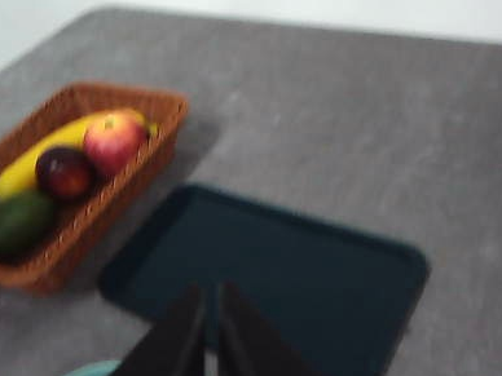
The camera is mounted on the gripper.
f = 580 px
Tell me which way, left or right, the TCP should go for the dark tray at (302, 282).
Right.
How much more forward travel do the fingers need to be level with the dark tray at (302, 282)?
32.9 cm.
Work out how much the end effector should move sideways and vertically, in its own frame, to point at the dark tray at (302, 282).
Right: 8.1 cm and down: 20.8 cm.
